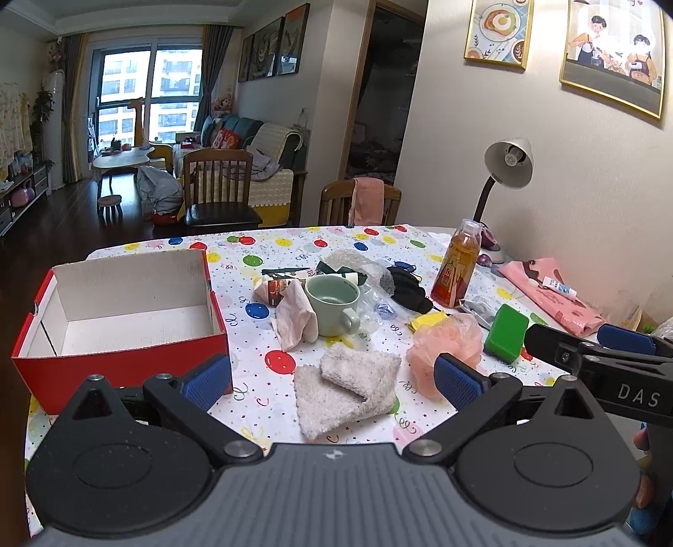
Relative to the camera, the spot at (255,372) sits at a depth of 412 millimeters.
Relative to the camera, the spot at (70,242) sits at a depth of 1953 millimeters.
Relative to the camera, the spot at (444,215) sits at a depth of 1259 millimeters.
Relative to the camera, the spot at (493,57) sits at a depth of 847 millimeters.
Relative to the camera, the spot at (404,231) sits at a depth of 972 millimeters.
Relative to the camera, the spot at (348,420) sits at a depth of 336 millimeters.
